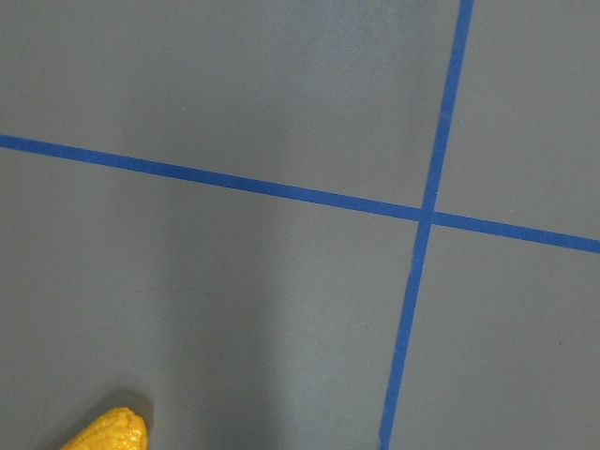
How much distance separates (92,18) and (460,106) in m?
0.29

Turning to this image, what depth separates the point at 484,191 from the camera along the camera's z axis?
0.34 metres

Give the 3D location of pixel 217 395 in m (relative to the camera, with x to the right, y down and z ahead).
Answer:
(-0.067, 0.140, 0.352)

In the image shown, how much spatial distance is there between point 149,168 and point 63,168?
0.07 meters

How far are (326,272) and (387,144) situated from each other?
111mm

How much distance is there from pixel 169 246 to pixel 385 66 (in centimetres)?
22.1

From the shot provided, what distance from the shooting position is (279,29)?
33.4 cm

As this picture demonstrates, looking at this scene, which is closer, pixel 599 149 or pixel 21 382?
pixel 599 149

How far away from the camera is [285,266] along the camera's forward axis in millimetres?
345

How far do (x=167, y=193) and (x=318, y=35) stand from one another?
171 mm

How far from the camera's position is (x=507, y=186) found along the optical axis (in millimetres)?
336

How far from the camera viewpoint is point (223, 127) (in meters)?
0.34

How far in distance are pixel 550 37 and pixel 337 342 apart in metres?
0.29

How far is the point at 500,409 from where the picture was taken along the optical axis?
0.35 meters

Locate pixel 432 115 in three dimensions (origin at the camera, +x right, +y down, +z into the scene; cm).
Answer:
(10.2, -8.3, 33.4)

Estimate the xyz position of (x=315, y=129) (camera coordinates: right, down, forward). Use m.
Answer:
(0.012, -0.073, 0.338)

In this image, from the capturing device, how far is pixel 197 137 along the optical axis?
340 mm

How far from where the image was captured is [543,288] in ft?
1.12

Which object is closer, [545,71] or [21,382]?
[545,71]

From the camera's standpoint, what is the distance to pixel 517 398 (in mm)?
346

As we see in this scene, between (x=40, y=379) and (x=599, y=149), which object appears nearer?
(x=599, y=149)
